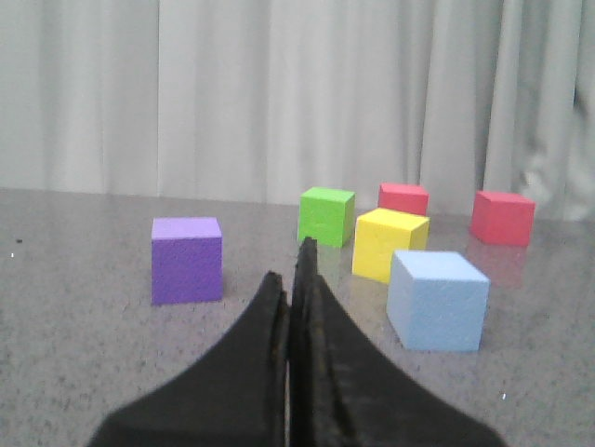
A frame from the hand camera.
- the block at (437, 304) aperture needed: 80 millimetres
